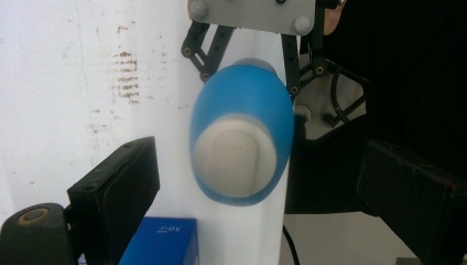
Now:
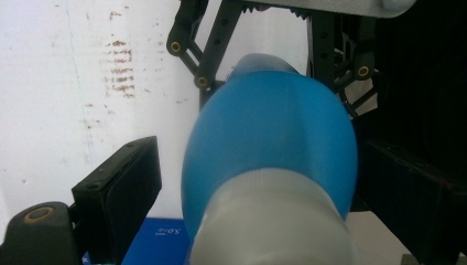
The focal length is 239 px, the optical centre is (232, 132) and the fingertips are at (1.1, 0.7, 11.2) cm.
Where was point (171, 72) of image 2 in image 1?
[173, 80]
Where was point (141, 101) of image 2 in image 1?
[145, 107]
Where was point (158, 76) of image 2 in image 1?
[161, 84]
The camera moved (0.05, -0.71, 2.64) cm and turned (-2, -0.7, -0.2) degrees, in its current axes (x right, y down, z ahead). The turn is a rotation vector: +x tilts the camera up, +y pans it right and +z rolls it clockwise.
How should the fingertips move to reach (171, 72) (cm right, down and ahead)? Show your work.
In image 1: (173, 80)
Lens distortion: small
Corrected for the turn = (173, 80) rotated by (2, 0.7, 0.2) degrees = (176, 71)
Disparity in x = 176 - 171 = 5 px, too small to triangulate
Estimated depth ≈ 31.4 cm
Right of the camera = (x - centre x) · depth / focal length = (171 - 232) · 31.4 / 239 = -8.0 cm
Down from the camera = (y - centre y) · depth / focal length = (72 - 132) · 31.4 / 239 = -7.9 cm
From the fingertips = (right, down, depth) - fingertips = (-8.0, -7.9, 31.4) - (1.1, 0.7, 11.2) = (-9.1, -8.6, 20.2) cm
Between the fingers? no
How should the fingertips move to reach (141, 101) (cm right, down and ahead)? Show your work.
In image 1: (145, 107)
Lens distortion: small
Corrected for the turn = (145, 107) rotated by (2, 0.7, 0.2) degrees = (148, 98)
Disparity in x = 148 - 141 = 7 px, too small to triangulate
Estimated depth ≈ 32.5 cm
Right of the camera = (x - centre x) · depth / focal length = (141 - 232) · 32.5 / 239 = -12.4 cm
Down from the camera = (y - centre y) · depth / focal length = (101 - 132) · 32.5 / 239 = -4.2 cm
From the fingertips = (right, down, depth) - fingertips = (-12.4, -4.2, 32.5) - (1.1, 0.7, 11.2) = (-13.5, -4.9, 21.3) cm
Between the fingers? no
